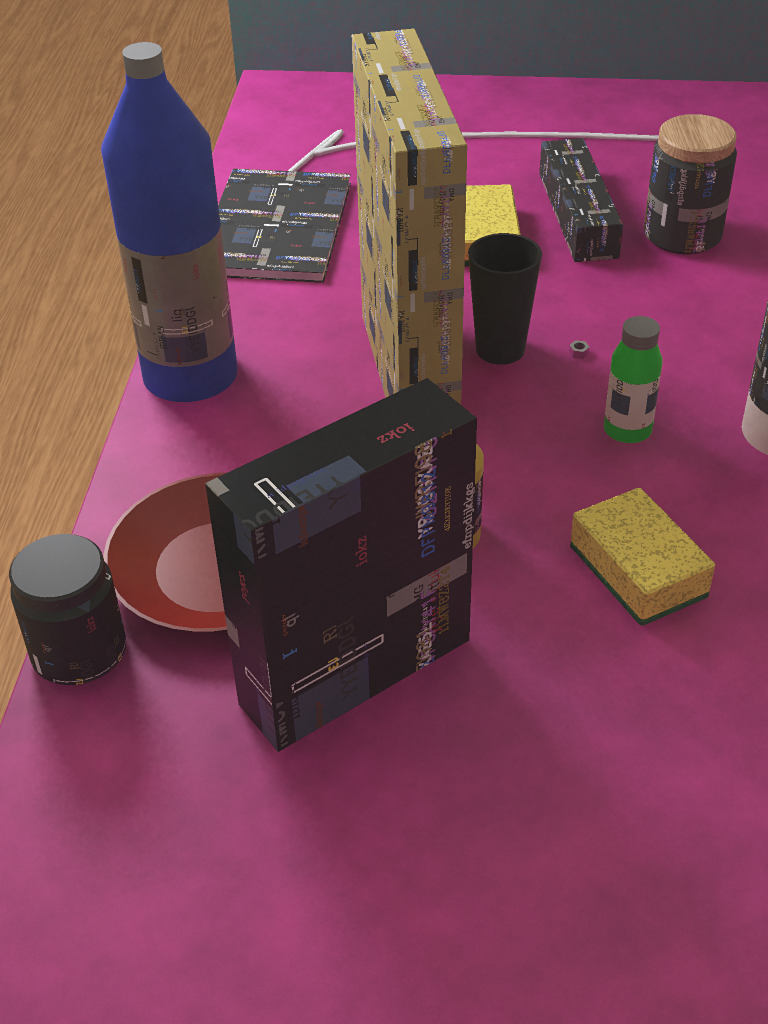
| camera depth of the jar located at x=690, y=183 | 1.321 m. |
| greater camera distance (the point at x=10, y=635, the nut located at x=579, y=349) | The point at x=10, y=635. |
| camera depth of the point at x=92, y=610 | 0.945 m. |
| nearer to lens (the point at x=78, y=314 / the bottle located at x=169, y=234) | The bottle located at x=169, y=234. |
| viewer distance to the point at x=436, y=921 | 0.848 m. |
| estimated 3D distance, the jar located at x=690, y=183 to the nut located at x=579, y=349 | 0.216 m. |
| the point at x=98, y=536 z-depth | 1.103 m. |
